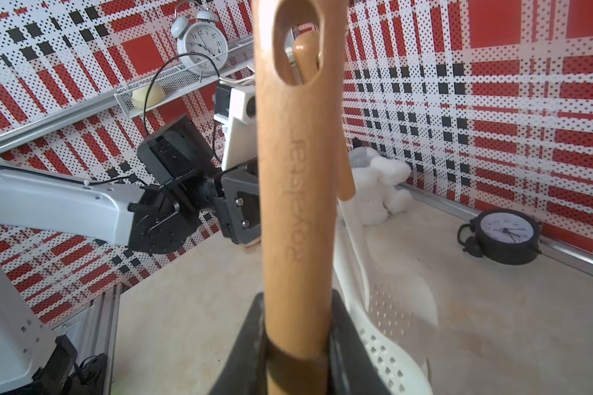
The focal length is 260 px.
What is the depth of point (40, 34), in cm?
53.4
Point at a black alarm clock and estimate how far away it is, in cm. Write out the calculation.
Location: (504, 240)
Edges: (499, 209), (499, 262)
Apparent size = 262 - 209 = 53 px
True size ≈ 8.9 cm
Distance = focal length × true size / apparent size = 260 × 8.9 / 53 = 43.7 cm
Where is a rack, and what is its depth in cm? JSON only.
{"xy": [178, 80], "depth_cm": 62.2}
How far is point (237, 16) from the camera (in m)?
0.713
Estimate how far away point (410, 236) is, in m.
0.534
